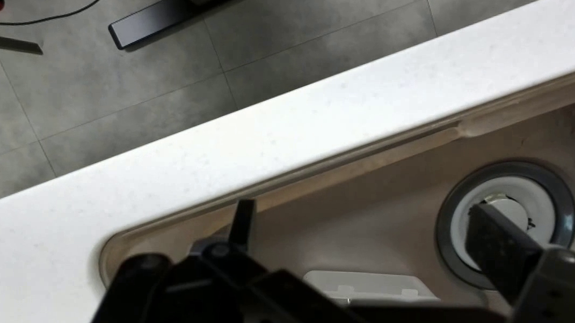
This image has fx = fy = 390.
- Estimate, in the real 3D scene, the distance from the bowl at pixel (370,285) to the spot at pixel (426,39).
- Roughly 87.6 centimetres
- I need to know if the spot at pixel (294,216) is closer than 100 centimetres to the camera. True or false?
- True
- What distance is the bowl at pixel (370,285) from the camera at?
- Roughly 48.0 centimetres
